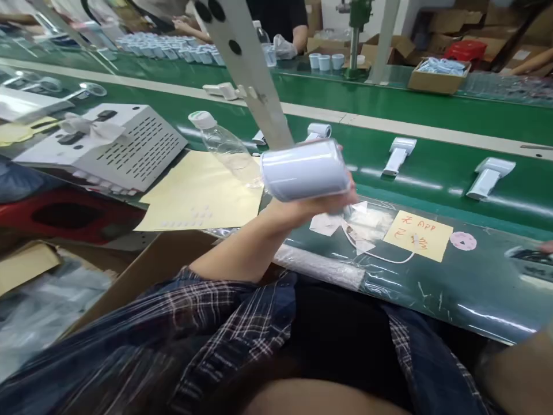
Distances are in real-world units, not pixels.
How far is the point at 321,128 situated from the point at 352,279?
53.3 cm

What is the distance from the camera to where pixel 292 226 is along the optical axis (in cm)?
19.5

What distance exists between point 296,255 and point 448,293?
0.975ft

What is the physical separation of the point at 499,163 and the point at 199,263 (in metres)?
0.68

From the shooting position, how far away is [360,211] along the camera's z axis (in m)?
0.37

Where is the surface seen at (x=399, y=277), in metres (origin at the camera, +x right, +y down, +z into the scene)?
(0.225, 0.175, 0.288)

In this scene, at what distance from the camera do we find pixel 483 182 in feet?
0.98

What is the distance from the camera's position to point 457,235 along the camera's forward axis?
284mm

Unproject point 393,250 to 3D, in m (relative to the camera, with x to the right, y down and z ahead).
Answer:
(0.231, 0.115, 0.313)

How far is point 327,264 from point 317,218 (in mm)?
128

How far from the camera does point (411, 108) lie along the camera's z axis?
806 mm

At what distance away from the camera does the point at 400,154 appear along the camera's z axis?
0.40 m

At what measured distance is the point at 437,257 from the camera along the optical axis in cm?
27.8

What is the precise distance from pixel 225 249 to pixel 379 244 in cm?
27.6

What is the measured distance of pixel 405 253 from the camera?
0.995ft

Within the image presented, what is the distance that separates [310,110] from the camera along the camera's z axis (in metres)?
0.60

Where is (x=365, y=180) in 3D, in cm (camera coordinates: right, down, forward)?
(22.8, -9.3, 42.5)
